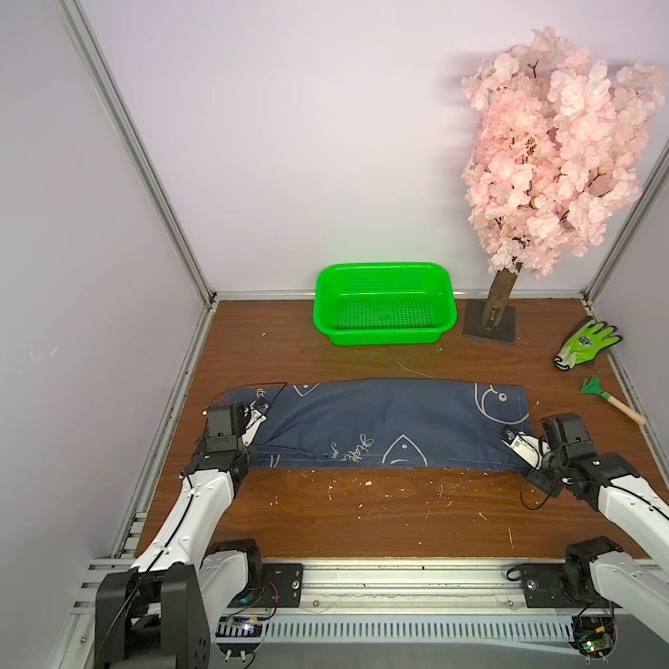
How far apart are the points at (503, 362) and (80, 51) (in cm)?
112.0
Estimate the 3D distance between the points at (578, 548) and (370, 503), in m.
0.389
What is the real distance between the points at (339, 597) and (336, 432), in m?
0.326
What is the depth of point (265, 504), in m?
0.858
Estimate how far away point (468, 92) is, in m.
0.716
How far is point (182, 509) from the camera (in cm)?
52.1
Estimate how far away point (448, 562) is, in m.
0.783
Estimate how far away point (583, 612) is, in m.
0.710
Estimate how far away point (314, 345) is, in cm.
111.0
